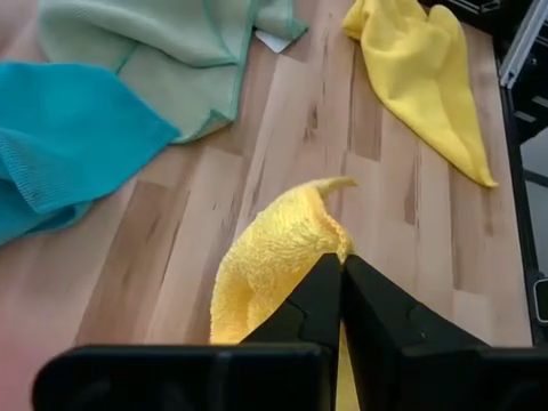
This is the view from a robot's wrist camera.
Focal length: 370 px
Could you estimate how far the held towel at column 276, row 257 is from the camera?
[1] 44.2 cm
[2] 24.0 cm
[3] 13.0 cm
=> 3
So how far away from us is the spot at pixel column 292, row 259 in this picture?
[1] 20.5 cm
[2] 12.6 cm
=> 2
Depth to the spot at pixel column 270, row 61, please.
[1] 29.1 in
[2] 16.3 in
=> 2
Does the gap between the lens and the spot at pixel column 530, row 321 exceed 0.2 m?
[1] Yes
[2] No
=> 1
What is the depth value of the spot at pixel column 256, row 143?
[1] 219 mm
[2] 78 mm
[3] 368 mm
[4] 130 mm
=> 3
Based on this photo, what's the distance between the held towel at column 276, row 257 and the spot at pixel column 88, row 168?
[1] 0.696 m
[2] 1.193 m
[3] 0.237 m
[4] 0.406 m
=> 3
